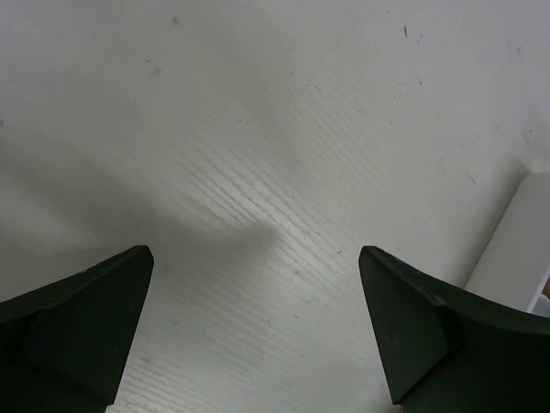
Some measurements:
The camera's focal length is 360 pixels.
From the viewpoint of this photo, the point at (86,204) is 6 in away.
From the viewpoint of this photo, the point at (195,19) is 6 in away.
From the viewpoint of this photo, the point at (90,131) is 6 in away.
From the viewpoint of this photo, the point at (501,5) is 10 in away.
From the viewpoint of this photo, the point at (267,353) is 7 in away.
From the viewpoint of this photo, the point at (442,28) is 9 in away.
